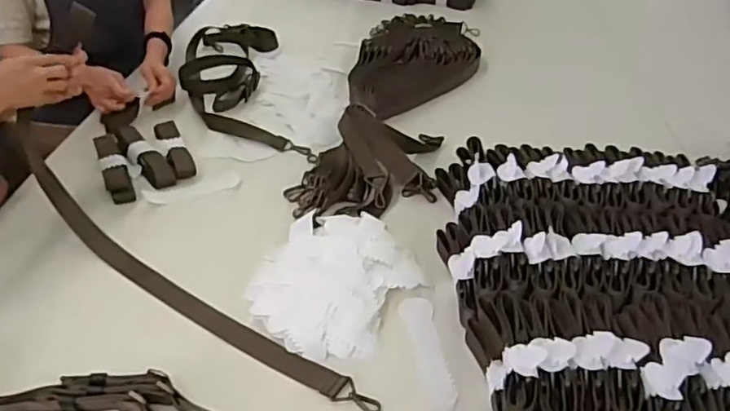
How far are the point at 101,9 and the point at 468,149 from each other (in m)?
0.89

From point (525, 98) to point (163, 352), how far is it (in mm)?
955

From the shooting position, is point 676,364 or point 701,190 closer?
point 676,364

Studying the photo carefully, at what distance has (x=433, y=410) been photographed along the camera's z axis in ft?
2.45

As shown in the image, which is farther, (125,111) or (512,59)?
(512,59)

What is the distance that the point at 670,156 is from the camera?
109.0 centimetres

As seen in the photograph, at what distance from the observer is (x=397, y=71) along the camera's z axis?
147.0 cm

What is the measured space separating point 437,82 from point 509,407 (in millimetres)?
929

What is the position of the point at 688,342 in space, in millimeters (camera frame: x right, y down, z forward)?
(383, 163, 715)

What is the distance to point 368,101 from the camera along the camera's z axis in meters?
1.33

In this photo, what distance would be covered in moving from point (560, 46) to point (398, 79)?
584mm

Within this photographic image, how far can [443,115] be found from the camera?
1321mm

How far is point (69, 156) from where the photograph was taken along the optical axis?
1095mm

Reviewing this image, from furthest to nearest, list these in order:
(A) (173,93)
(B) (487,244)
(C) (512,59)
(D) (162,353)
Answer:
1. (C) (512,59)
2. (A) (173,93)
3. (B) (487,244)
4. (D) (162,353)

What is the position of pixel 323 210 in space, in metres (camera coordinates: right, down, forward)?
(-0.070, 0.009, 1.020)

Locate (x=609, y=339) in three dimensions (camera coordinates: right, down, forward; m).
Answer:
(0.292, 0.160, 0.718)

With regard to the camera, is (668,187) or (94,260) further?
(668,187)

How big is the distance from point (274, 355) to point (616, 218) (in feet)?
1.86

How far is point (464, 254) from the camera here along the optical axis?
0.90 m

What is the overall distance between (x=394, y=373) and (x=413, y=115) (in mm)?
682

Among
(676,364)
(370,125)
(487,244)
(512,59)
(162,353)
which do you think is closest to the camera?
(676,364)

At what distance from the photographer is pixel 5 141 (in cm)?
104.9

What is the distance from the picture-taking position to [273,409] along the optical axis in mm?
734
